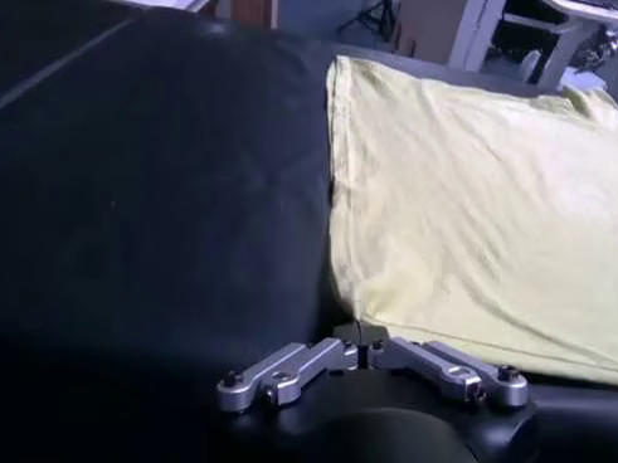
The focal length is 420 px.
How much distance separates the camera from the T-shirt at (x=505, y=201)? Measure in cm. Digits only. 40.4
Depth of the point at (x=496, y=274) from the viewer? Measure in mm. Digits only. 327
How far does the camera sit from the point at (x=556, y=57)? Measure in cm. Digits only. 146.4
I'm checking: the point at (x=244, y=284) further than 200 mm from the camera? yes
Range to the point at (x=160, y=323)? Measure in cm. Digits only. 26.0
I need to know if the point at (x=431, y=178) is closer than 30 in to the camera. yes
